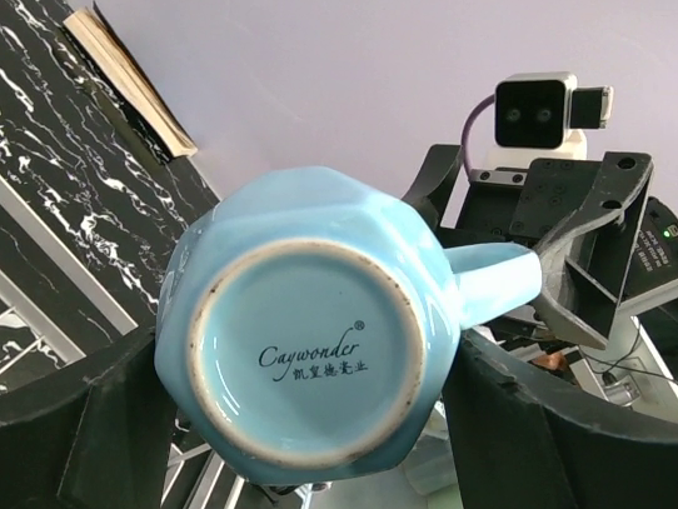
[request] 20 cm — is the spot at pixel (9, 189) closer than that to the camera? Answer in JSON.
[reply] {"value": false}
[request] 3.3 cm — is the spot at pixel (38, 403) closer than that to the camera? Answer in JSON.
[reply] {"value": false}
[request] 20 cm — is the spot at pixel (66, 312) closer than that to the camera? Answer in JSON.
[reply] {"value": false}
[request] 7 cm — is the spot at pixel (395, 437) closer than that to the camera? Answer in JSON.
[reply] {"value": false}
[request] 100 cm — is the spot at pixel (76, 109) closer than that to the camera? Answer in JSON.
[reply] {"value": true}
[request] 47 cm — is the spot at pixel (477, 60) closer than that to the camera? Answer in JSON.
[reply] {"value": false}
